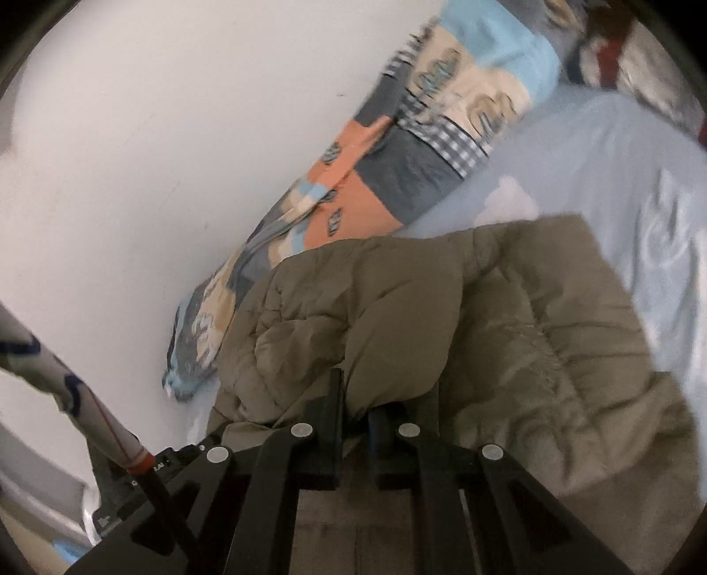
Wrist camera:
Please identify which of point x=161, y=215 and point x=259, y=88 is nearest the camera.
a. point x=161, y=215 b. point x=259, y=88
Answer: b
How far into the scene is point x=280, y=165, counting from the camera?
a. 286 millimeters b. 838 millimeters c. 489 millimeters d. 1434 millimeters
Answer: b
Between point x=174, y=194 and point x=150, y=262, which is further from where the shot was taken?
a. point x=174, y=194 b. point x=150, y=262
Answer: b
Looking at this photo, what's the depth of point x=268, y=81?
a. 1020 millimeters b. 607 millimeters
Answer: b
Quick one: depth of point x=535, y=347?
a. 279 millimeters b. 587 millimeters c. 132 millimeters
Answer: c
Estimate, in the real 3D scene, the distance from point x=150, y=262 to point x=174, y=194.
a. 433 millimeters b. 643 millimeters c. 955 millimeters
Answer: a
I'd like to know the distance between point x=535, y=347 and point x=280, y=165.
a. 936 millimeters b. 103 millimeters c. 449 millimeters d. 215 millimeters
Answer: a
